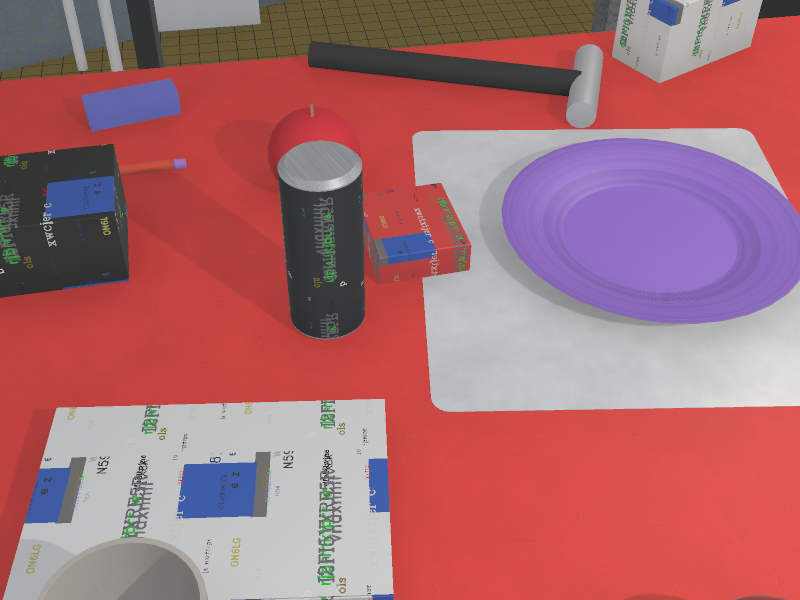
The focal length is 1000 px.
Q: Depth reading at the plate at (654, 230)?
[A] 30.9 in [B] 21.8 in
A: A
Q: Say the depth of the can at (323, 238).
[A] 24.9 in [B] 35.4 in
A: A
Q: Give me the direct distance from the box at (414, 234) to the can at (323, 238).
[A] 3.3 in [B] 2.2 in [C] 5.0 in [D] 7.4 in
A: C
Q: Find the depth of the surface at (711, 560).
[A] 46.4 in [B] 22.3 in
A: B
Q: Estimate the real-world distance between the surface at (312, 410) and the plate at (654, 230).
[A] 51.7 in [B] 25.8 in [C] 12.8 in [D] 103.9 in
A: C
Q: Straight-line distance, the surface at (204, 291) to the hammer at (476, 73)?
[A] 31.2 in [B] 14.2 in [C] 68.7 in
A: B
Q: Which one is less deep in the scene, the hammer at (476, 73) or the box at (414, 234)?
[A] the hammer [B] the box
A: B
